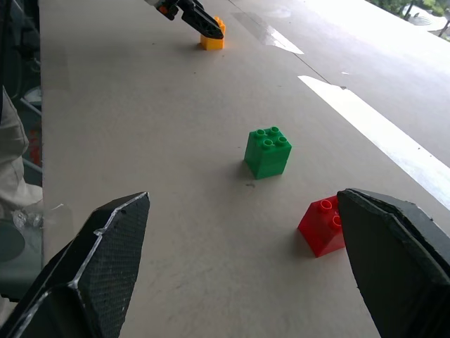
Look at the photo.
Operator: closer one? the green cube at pixel [266, 151] / the red cube at pixel [321, 225]
Answer in a sentence.
Robot: Pretty sure it's the red cube.
Operator: What's the green cube at pixel [266, 151]'s width in mm? Tell me briefly.
Robot: Looks like 50 millimetres.
